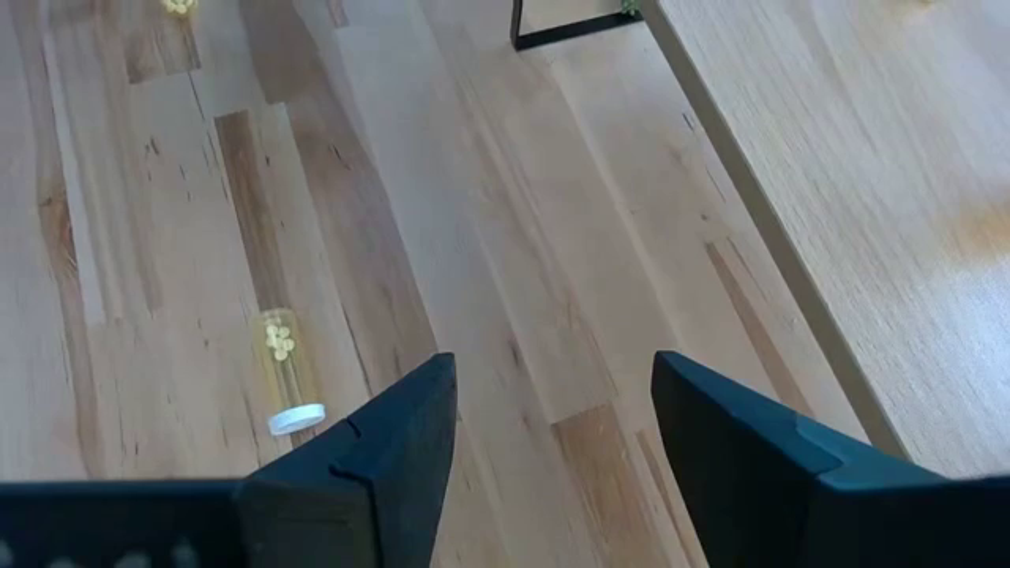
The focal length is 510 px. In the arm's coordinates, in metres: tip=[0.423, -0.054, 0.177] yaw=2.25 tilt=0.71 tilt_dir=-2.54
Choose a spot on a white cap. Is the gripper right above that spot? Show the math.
White cap: at (306, 415)
Going straight down, the gripper lands at: (512, 433)
Offset right in the image ≈ -0.106 m
Offset up in the image ≈ 0.007 m
Image right, in the arm's axes = (cos(yaw), sin(yaw)) = (cos(2.25), sin(2.25)) = (-0.628, 0.778)
Image up, in the arm's axes = (-sin(yaw), cos(yaw)) = (-0.778, -0.628)
Move = offset right · image right + offset up · image up = -0.106 · (-0.628, 0.778) + 0.007 · (-0.778, -0.628) = (0.061, -0.087) m
Goal = tip + move = (0.423, -0.054) + (0.061, -0.087) = (0.484, -0.141) m
Distance to move = √(0.061² + (-0.087)²) = 0.106 m
Lined up (within 0.02 m)? 0.106 ≥ 0.02, so no
